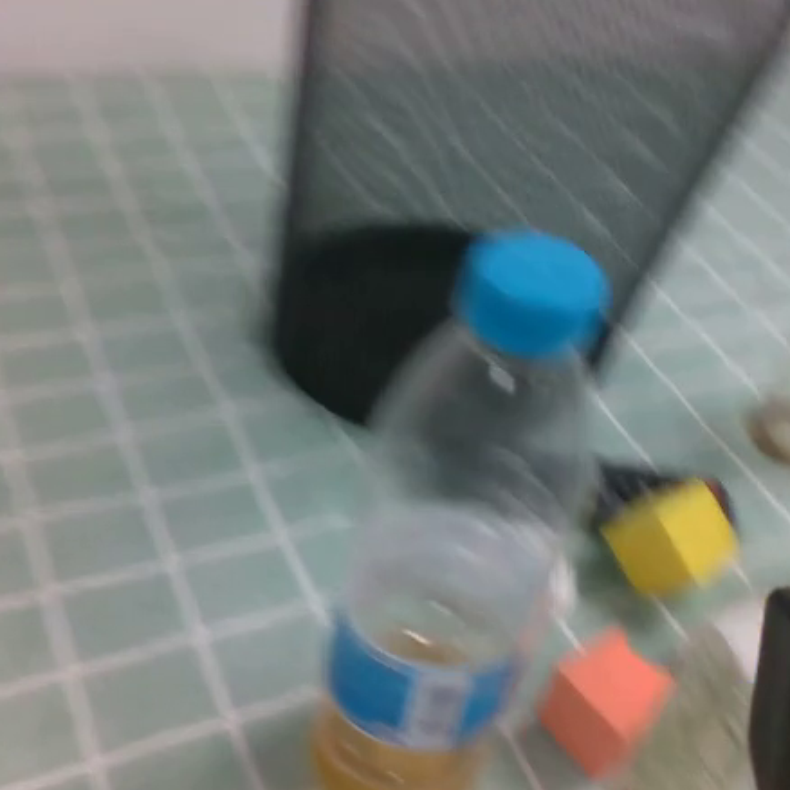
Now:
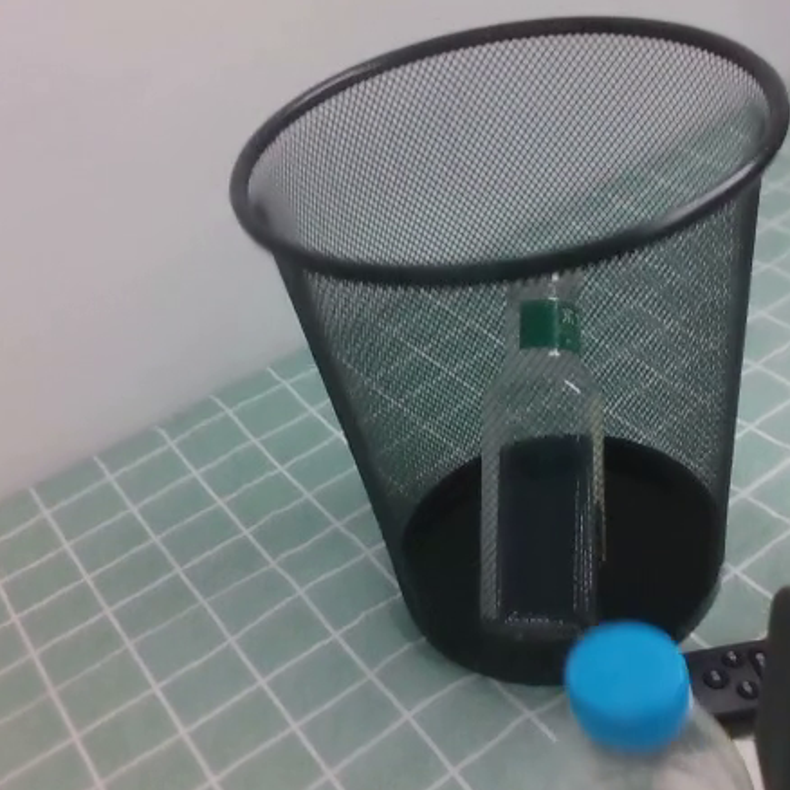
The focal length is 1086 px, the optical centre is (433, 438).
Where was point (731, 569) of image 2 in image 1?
[604, 408]
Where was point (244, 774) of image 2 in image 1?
[32, 408]
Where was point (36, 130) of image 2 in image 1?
out of view
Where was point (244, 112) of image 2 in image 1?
out of view
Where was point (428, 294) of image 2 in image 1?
out of view
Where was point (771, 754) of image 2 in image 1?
on the gripper
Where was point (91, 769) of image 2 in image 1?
out of view
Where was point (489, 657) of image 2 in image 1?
[335, 389]
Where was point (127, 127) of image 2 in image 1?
out of view
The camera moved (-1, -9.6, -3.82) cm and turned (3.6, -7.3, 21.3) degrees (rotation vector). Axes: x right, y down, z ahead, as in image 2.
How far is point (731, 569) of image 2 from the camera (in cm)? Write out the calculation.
In image 1: (604, 408)
Lens distortion: small
With the camera's turn undone = (604, 408) rotated by (-3.6, 7.3, -21.3) degrees = (735, 387)
Shift in y = 387 − 569 = -182 px
Pixels from centre = 387 − 438 = -51 px
Depth = (focal length × move down − pixels from centre × move ahead) / shift = (1086 × (-9.6) − (-51) × (-3.82)) / (-182) = (-10425.6 − 194.82) / (-182) = -10620.42 / (-182) = 58.4 cm
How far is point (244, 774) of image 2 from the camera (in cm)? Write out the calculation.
In image 1: (32, 408)
Lens distortion: small
With the camera's turn undone = (32, 408) rotated by (-3.6, 7.3, -21.3) degrees = (207, 593)
Shift in y = 593 − 774 = -181 px
Pixels from centre = 593 − 438 = 155 px
Depth = (focal length × move down − pixels from centre × move ahead) / shift = (1086 × (-9.6) − 155 × (-3.82)) / (-181) = (-10425.6 − (-592.1)) / (-181) = -9833.5 / (-181) = 54.3 cm
